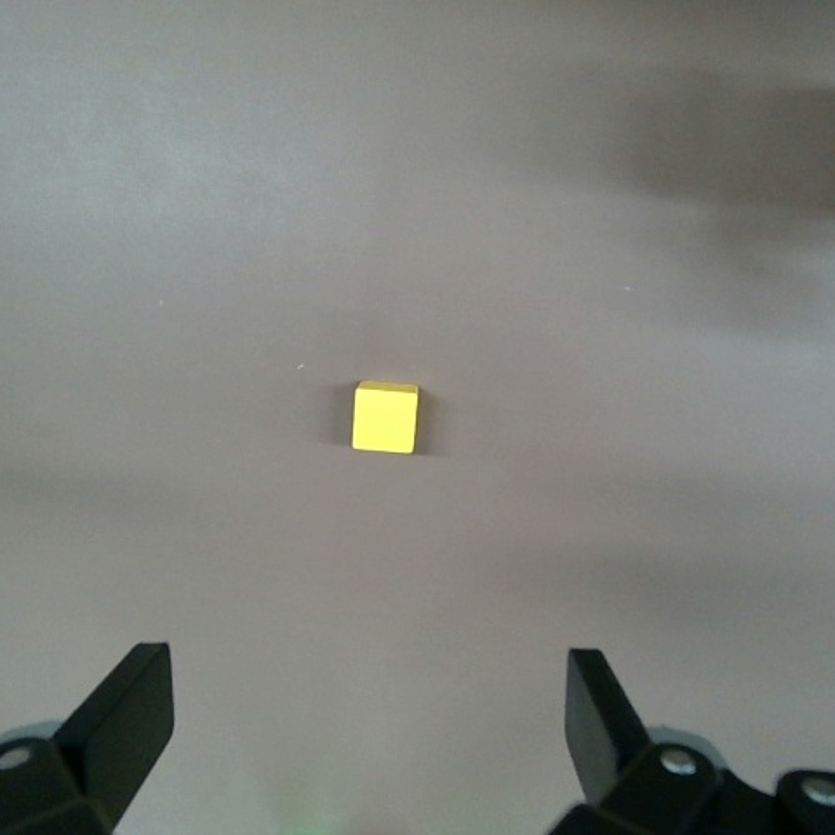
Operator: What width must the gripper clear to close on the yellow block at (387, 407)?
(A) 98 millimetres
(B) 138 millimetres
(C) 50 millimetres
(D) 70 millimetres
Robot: (C)
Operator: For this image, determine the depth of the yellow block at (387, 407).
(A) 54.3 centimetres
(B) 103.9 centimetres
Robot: (A)
